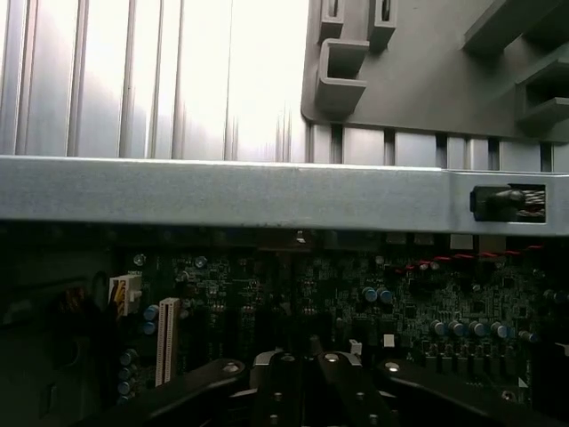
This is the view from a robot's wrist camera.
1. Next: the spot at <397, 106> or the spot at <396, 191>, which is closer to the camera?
the spot at <396, 191>
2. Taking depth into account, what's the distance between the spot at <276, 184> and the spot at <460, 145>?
~8.9 inches
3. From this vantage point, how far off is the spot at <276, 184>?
~3.5 inches
